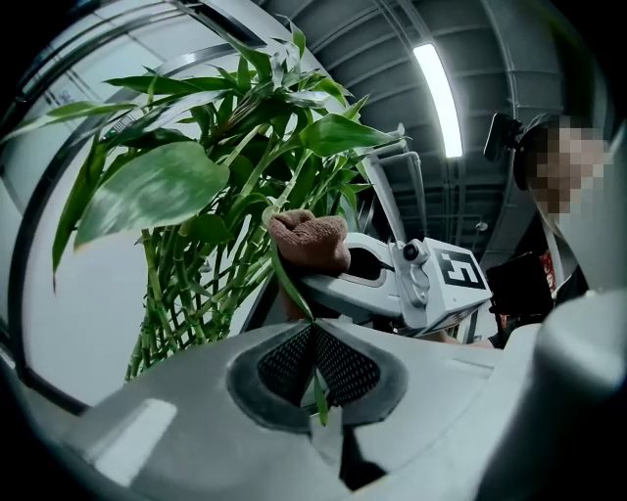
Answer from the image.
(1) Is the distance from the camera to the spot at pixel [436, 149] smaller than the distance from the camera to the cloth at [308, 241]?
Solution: No
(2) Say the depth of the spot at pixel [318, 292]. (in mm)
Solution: Its depth is about 118 millimetres.
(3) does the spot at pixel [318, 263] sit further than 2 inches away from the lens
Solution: Yes
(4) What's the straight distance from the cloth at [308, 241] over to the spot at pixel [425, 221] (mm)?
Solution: That's roughly 2679 millimetres.
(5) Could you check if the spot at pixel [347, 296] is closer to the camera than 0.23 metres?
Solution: Yes
